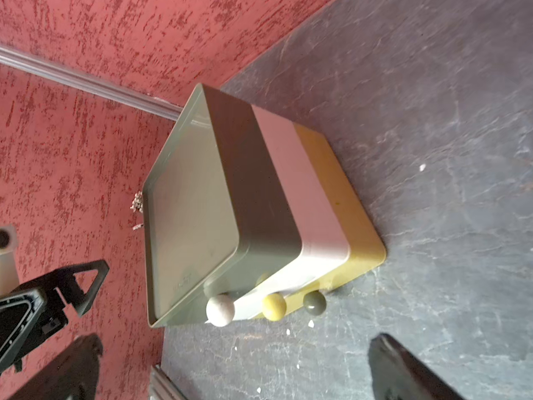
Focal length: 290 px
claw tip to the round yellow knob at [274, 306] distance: 0.24 meters
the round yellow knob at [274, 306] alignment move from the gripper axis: right 0.05 meters, down 0.16 meters
